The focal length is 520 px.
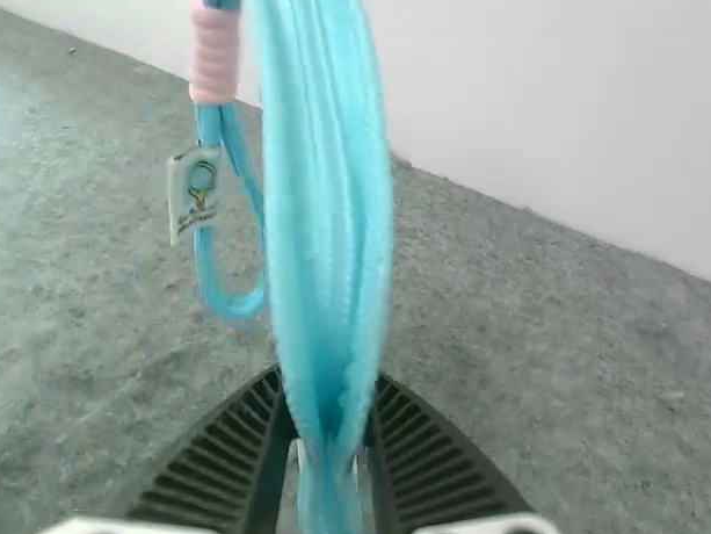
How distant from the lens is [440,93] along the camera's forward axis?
0.435 meters

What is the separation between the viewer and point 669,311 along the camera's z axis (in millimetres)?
355

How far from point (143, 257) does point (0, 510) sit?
0.153 m

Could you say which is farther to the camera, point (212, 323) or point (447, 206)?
point (447, 206)

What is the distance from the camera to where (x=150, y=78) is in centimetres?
45.9

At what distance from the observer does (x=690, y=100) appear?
368 mm

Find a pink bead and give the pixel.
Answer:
[215,49]

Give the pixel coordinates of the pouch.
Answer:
(323,223)

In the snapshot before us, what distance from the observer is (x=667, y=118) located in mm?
382

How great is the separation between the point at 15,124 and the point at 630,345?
0.462m

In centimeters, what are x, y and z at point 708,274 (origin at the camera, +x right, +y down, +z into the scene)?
(29.1, 0.6, 42.7)

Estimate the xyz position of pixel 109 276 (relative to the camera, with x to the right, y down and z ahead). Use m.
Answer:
(-0.147, 0.006, 0.317)

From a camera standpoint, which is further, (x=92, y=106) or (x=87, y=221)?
(x=92, y=106)

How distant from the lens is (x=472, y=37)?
15.57 inches

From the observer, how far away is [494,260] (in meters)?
0.367

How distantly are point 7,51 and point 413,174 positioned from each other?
36.8cm

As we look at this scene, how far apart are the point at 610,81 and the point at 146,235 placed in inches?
13.47

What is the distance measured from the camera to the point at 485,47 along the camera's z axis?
15.59 inches

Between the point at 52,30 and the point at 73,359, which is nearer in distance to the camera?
the point at 73,359

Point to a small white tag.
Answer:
(193, 194)
